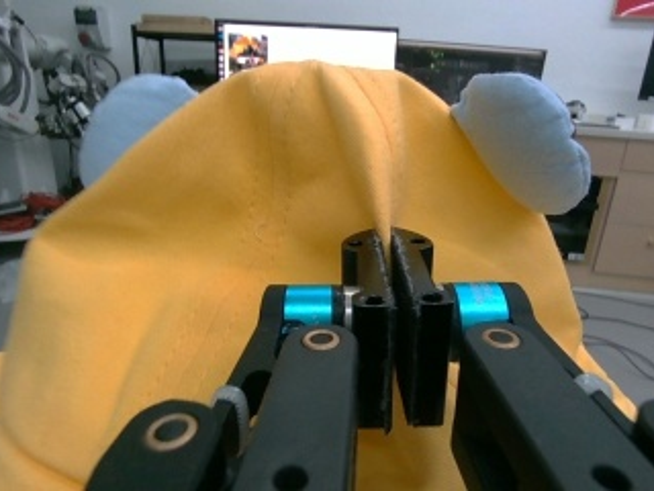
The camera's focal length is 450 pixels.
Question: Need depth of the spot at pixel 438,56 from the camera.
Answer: Around 152.2 centimeters.

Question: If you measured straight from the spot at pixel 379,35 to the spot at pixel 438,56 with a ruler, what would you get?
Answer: Around 22.2 centimeters.

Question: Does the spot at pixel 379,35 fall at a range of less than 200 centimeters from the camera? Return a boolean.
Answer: True

